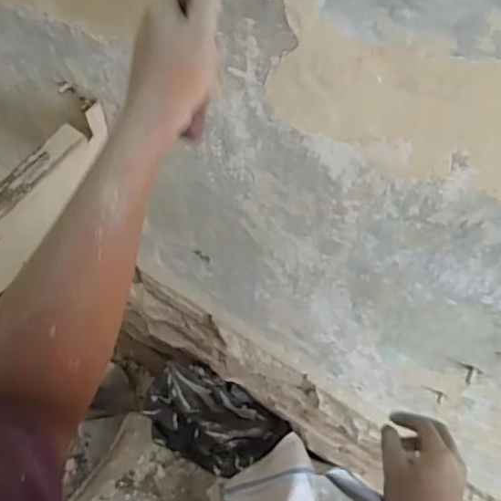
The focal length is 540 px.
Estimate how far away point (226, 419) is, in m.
1.315
